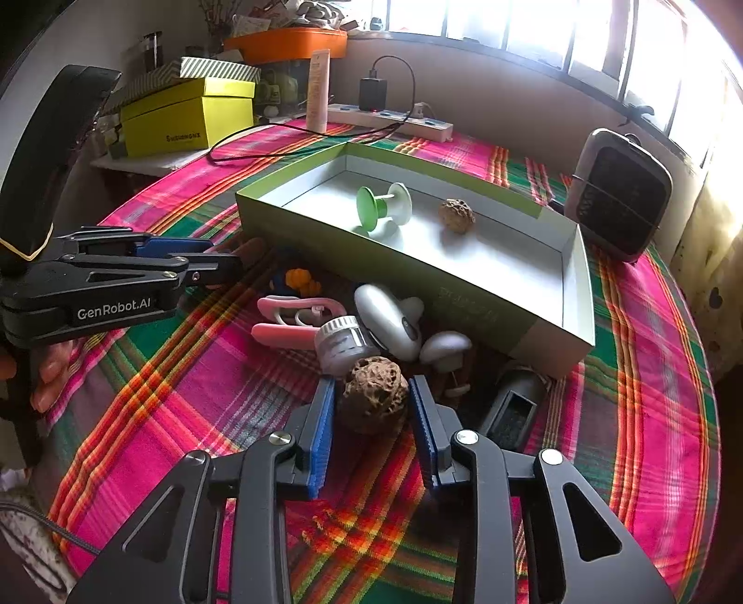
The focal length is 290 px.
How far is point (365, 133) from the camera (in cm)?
38.9
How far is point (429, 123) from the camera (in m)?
0.392
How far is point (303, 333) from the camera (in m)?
0.129
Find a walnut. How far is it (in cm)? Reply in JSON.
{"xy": [455, 213], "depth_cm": 20.0}
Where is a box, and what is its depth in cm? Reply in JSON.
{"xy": [189, 116], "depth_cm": 31.6}
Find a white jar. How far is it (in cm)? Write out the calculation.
Location: (344, 340)
Edges: (318, 359), (366, 330)
Size in the image = sqrt((366 - 318)^2 + (359 - 330)^2) = 56 px
Real size: about 2.4 cm
Distance from the camera = focal length * real size / size in the image = 290 * 2.4 / 56 = 12.4 cm
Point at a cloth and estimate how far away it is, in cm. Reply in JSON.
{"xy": [153, 393], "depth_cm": 11.6}
